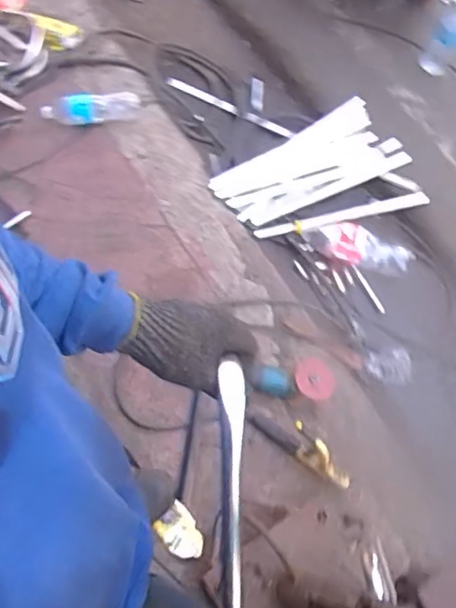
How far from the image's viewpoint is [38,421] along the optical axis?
1.107ft

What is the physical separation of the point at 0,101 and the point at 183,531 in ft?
3.815

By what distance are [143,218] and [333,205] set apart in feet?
1.798

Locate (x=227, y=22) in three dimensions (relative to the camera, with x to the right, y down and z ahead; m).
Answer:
(-0.001, -0.929, 1.954)

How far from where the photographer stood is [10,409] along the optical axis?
0.303 m

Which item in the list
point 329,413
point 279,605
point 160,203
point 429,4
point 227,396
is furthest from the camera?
point 429,4

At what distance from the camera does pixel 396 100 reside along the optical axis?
1.828m

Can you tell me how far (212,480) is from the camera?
136.1 cm

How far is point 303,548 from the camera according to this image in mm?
1246

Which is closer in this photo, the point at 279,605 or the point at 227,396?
the point at 227,396

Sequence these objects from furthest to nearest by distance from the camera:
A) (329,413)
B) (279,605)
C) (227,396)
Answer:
(329,413) > (279,605) > (227,396)

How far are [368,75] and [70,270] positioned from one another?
5.277 ft

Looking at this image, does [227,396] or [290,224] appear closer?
[227,396]

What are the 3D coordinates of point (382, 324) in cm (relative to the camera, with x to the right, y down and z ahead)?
(43.7, 5.6, 170.8)

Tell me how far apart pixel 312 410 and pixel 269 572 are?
1.187ft

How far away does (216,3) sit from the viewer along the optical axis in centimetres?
197.0

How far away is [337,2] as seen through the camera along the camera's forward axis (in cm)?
195.1

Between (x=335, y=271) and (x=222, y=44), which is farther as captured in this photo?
(x=222, y=44)

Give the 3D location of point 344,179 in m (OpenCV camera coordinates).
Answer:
(0.333, -0.358, 1.713)

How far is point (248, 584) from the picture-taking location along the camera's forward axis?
125.1 centimetres

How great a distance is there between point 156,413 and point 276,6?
4.626ft

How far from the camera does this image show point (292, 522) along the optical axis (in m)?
1.277

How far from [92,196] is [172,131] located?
29.0 cm
